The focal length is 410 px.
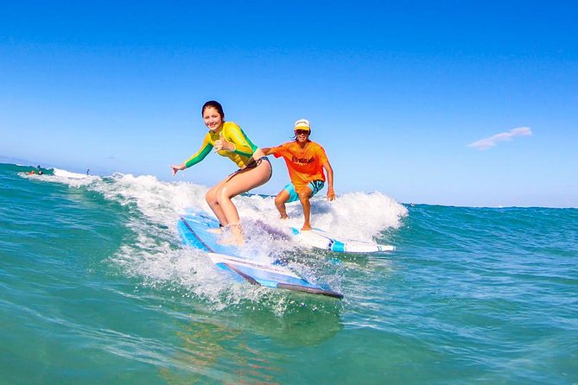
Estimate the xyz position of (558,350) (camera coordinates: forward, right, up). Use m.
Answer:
(3.24, 2.12, -1.24)

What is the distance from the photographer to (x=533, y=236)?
12.2 m

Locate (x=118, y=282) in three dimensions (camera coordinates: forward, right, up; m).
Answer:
(4.28, -1.76, -0.94)

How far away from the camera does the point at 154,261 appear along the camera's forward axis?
211 inches

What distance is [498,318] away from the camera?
4.13 m

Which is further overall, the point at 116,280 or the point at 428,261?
the point at 428,261

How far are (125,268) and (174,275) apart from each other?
631 millimetres

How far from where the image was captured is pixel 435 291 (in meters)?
5.08

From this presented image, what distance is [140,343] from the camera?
2.95m

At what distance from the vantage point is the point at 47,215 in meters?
7.19

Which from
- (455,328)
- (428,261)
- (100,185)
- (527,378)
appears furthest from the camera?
(100,185)

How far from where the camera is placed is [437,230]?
38.2 ft

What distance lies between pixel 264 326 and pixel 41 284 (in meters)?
2.19

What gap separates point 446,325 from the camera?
3.89 meters

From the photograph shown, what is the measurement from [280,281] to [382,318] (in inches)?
40.3

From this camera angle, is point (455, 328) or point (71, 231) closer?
point (455, 328)

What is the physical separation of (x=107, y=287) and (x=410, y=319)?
298cm

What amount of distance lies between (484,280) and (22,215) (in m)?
7.36

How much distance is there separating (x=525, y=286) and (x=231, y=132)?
174 inches

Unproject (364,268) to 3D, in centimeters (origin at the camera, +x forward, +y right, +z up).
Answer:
(648, 118, -118)

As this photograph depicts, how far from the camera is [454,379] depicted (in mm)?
2779

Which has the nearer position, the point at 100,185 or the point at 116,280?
the point at 116,280

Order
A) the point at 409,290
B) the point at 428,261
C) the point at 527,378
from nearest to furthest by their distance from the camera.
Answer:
the point at 527,378
the point at 409,290
the point at 428,261
